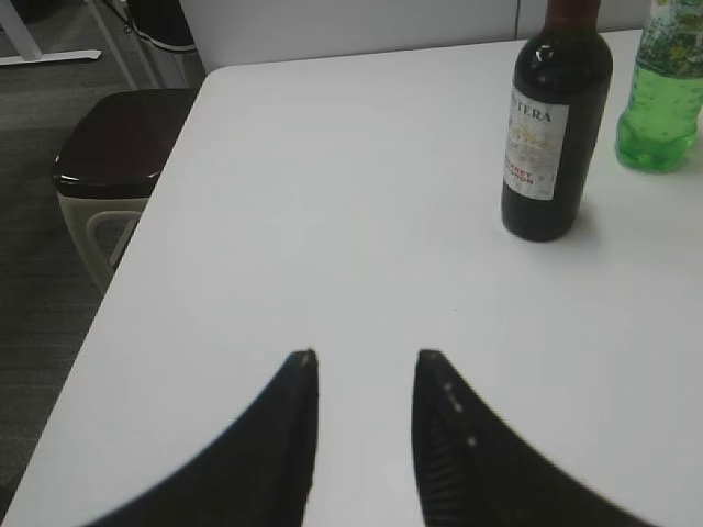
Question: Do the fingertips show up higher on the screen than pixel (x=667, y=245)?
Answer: No.

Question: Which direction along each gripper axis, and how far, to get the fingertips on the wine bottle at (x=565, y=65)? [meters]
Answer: Measured from the fingertips in the gripper's frame, the wine bottle at (x=565, y=65) lies 0.131 m to the right, 0.059 m up and 0.268 m forward.

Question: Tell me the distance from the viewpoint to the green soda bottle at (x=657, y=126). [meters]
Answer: Relative to the camera, the green soda bottle at (x=657, y=126) sits at a depth of 0.464 m.

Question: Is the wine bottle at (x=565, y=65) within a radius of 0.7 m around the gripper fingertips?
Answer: Yes.

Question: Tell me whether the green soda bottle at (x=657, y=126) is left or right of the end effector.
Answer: In the photo, the green soda bottle at (x=657, y=126) is found to the right of the gripper.

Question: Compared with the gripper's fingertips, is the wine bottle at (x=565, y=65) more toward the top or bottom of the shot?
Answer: The wine bottle at (x=565, y=65) is nearer the top of the shot than the gripper's fingertips.

